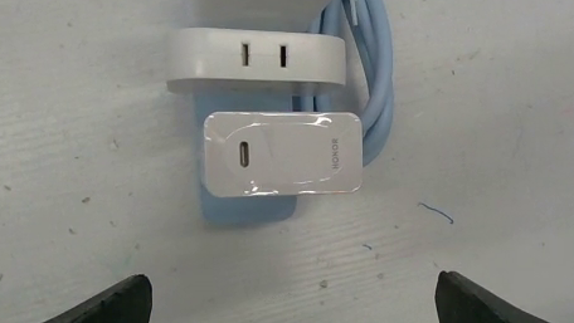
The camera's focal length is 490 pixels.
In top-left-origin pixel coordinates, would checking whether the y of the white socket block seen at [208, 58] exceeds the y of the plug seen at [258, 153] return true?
no
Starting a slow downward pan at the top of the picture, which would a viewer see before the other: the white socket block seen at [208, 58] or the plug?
the white socket block
